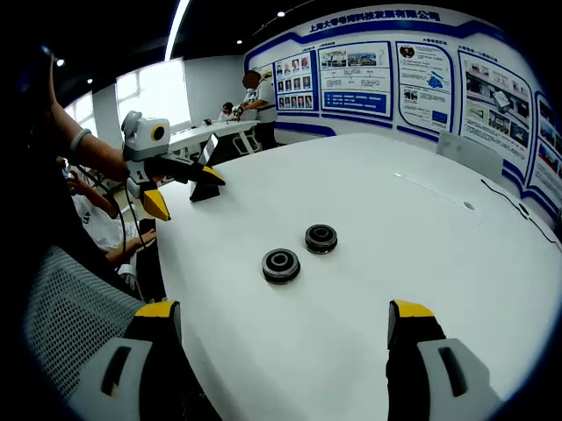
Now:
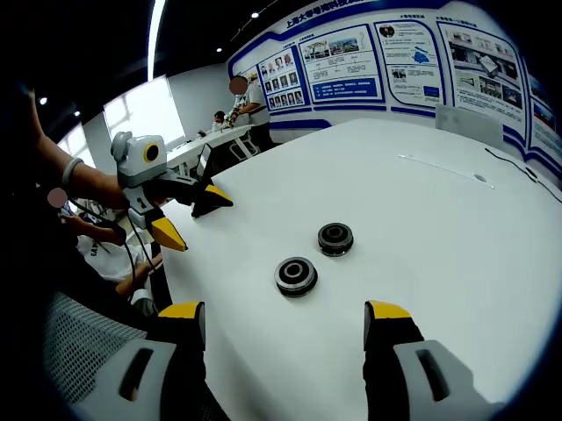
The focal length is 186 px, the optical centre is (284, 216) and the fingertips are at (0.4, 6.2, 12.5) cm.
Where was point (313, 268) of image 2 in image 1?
[297, 261]
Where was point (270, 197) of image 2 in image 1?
[266, 194]
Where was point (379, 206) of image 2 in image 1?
[366, 216]
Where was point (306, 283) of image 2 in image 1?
[289, 272]
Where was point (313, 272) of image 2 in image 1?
[297, 264]
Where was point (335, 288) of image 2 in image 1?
[317, 282]
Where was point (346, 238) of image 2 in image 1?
[331, 239]
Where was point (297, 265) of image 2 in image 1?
[283, 255]
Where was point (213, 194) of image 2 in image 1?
[209, 174]
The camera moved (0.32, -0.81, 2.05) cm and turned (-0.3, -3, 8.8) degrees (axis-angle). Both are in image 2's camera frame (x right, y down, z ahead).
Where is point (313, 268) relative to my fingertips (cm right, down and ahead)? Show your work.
Match in image 1: (297, 261)
Lens distortion: too large to triangulate
Depth by eye ≈ 18.5 cm
Right of the camera ≈ 3.0 cm
Down from the camera ≈ 5.4 cm
From the fingertips = (right, down, depth) - fingertips = (3.0, 5.4, 18.5) - (0.4, 6.2, 12.5) = (2.6, -0.8, 6.0) cm
Between the fingers? no
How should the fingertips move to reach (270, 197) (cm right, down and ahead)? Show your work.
Match in image 1: (266, 194)
Lens distortion: small
Without the rotation = (266, 194) rotated by (0.3, 3, -8.8) degrees = (273, 195)
Parallax in x = 273 - 270 = 3 px, too small to triangulate
Depth by eye ≈ 36.1 cm
Right of the camera = (x - centre x) × depth / focal length = (270 - 284) × 36.1 / 186 = -2.7 cm
Down from the camera = (y - centre y) × depth / focal length = (197 - 216) × 36.1 / 186 = -3.7 cm
From the fingertips = (right, down, depth) - fingertips = (-2.7, -3.7, 36.1) - (0.4, 6.2, 12.5) = (-3.1, -9.9, 23.6) cm
Between the fingers? no
